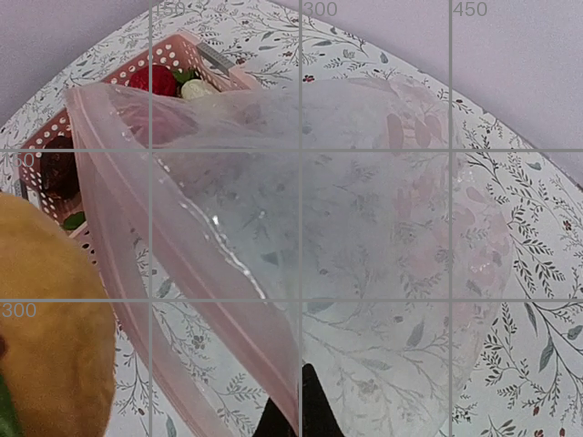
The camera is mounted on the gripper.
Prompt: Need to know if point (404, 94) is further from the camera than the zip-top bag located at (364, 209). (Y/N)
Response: Y

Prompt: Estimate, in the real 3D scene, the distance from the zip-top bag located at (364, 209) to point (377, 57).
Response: About 268 millimeters

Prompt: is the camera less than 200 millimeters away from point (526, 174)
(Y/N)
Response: N

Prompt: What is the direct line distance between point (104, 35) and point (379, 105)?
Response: About 667 millimeters

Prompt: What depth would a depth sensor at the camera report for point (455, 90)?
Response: About 388 millimeters

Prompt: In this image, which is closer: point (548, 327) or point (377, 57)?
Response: Point (548, 327)

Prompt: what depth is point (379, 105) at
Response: About 374 millimeters

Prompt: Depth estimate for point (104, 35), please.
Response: About 565 millimeters

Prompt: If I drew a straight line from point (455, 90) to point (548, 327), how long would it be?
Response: About 340 millimeters

